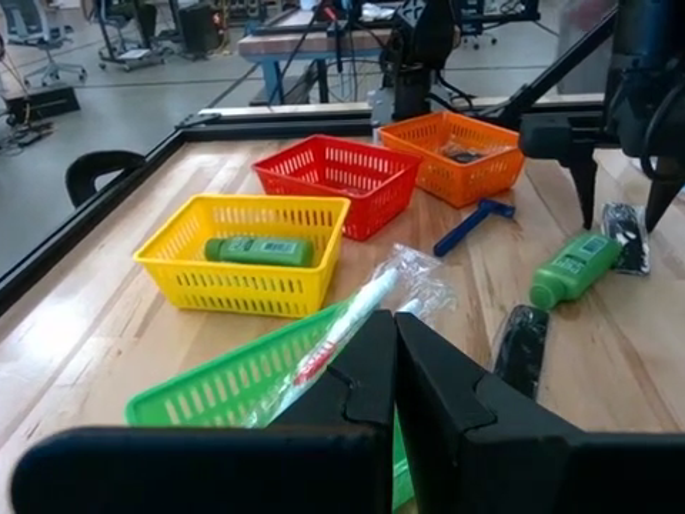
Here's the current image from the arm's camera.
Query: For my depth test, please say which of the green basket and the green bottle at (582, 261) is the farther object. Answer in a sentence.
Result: Ranking the green basket and the green bottle at (582, 261) by depth, the farther comes out as the green bottle.
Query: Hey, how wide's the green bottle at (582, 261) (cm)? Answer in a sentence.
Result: In reality, the green bottle at (582, 261) is 3.6 centimetres wide.
